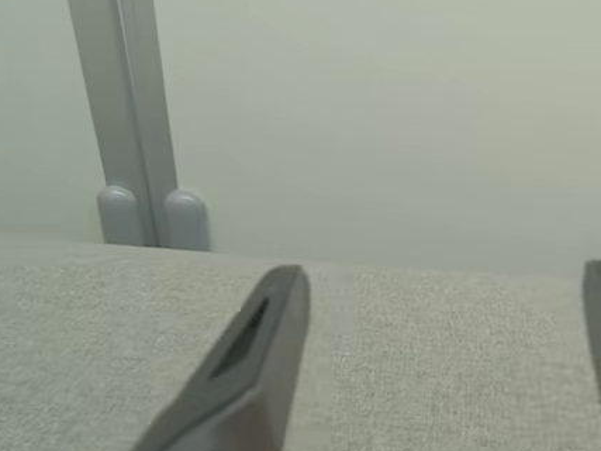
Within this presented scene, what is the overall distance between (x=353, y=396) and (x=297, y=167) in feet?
1.338

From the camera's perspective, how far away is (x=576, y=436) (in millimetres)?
264

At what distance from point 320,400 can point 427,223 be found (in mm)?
415

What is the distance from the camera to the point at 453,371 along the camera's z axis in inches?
11.80

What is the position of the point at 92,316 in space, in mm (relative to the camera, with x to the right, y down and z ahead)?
(-95, 42, 342)

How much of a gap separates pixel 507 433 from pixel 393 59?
1.326 ft

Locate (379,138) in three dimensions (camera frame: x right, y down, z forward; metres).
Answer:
(0.074, -0.080, 0.641)

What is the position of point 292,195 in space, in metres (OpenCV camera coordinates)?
(-0.006, -0.030, 0.691)

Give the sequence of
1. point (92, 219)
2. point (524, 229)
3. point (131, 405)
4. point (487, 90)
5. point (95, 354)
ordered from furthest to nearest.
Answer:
point (92, 219)
point (524, 229)
point (487, 90)
point (95, 354)
point (131, 405)

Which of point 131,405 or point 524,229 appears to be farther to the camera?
point 524,229

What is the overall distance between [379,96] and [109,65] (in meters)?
0.245

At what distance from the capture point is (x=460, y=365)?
0.994 feet

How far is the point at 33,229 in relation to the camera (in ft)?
2.527

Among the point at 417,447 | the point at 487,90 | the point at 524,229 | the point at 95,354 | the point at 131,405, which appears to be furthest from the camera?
the point at 524,229

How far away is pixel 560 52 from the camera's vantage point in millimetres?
566

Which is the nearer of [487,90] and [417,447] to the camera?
[417,447]

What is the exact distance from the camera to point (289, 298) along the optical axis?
103 mm

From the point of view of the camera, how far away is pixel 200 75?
0.647 meters

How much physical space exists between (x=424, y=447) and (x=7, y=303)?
8.32 inches

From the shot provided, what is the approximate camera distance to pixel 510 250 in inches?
26.59

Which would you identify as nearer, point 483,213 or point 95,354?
point 95,354

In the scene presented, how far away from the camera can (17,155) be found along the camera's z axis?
72.9cm

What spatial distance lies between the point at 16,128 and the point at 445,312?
1.715 feet
